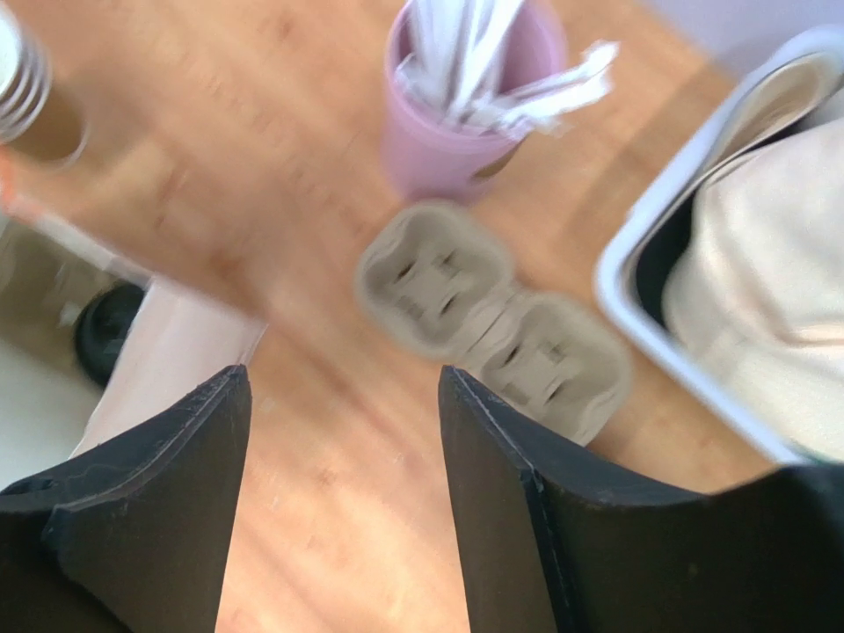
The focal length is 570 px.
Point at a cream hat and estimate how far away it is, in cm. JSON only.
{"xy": [791, 282], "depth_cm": 31.9}
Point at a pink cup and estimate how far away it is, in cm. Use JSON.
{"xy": [443, 161], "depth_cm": 38.6}
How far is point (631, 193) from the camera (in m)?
0.491
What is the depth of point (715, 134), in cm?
38.5
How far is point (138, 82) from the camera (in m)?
0.515
